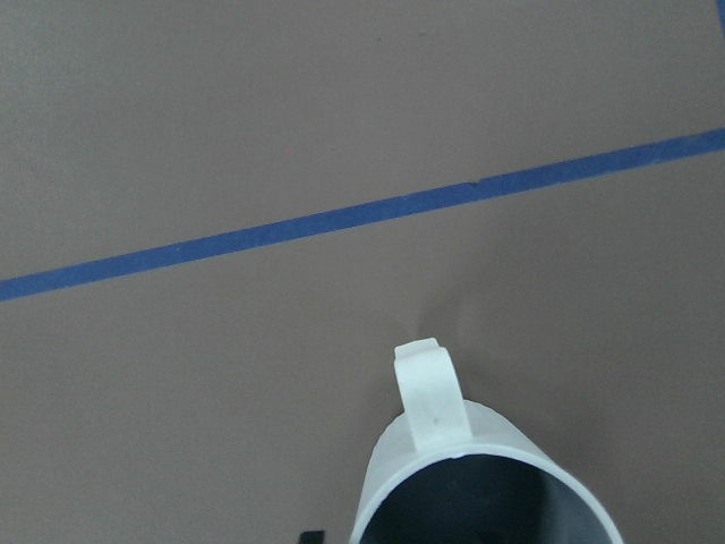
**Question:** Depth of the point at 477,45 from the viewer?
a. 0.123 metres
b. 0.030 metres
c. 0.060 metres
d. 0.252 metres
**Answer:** d. 0.252 metres

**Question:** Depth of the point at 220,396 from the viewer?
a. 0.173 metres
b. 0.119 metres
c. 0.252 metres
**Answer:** c. 0.252 metres

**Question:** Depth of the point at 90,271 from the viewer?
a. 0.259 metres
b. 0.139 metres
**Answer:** a. 0.259 metres

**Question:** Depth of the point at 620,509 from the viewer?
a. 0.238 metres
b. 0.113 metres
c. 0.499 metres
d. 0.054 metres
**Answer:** a. 0.238 metres

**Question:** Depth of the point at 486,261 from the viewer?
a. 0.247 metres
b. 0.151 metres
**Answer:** a. 0.247 metres

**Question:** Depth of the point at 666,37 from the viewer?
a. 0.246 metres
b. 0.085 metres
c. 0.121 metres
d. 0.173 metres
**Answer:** a. 0.246 metres

